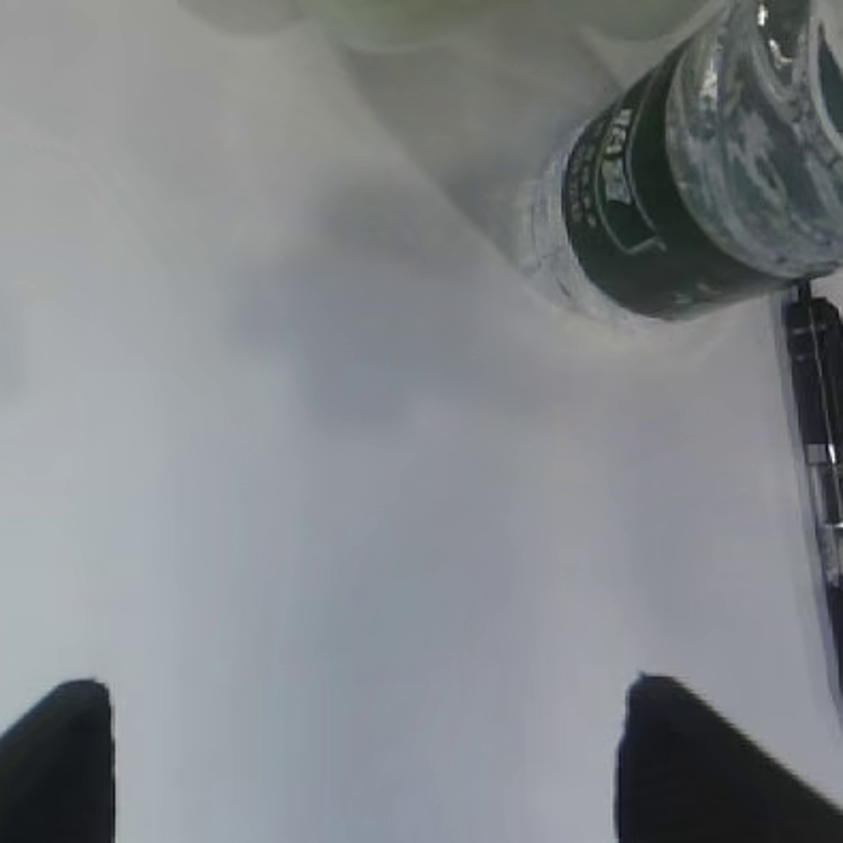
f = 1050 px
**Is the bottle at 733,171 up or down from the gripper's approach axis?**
Up

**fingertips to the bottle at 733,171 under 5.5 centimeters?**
No

